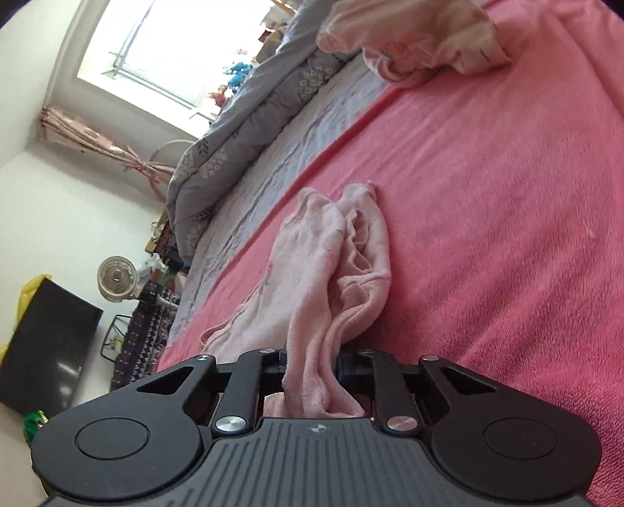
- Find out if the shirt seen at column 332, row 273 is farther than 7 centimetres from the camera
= Yes.
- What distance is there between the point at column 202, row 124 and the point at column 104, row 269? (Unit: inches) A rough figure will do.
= 74
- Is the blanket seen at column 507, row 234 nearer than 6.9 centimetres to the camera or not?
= No.
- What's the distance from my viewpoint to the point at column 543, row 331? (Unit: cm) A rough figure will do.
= 9
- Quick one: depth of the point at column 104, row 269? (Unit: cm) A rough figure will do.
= 137
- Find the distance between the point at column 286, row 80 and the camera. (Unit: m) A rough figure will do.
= 0.72
